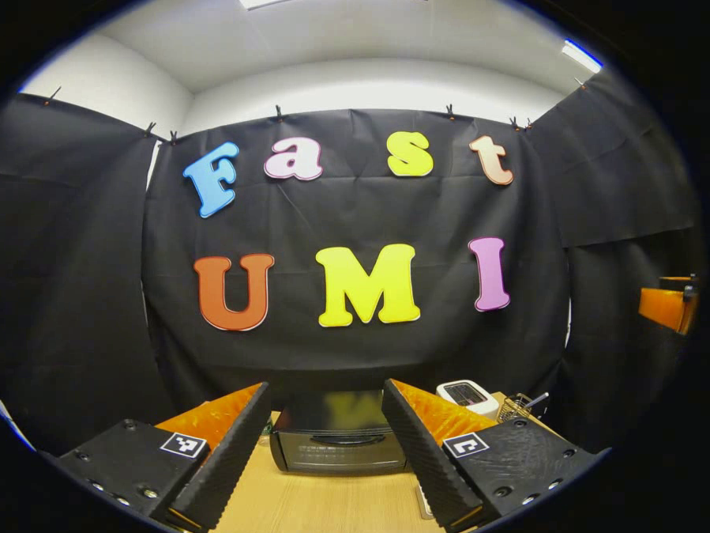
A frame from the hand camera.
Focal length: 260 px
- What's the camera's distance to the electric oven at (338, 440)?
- 0.344 m
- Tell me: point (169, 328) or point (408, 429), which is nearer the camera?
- Point (408, 429)
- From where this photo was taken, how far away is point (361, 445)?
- 0.351 m
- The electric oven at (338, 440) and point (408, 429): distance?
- 0.369 m
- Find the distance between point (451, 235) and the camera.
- 0.851 m
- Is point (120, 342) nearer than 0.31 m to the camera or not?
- No
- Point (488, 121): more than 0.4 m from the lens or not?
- Yes
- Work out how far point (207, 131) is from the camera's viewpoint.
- 0.861 m
